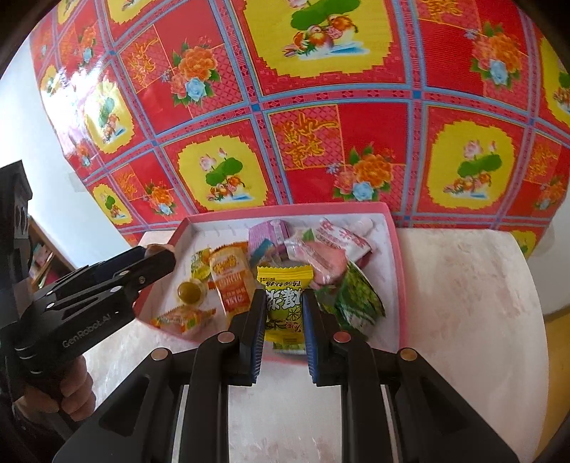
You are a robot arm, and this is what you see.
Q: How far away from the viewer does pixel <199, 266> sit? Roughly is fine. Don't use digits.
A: Twenty-five centimetres
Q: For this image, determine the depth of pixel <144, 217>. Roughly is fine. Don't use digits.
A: Thirty-five centimetres
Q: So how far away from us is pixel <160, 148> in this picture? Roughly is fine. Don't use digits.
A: Twenty-three centimetres
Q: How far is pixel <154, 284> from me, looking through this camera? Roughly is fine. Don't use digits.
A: Twenty-four centimetres
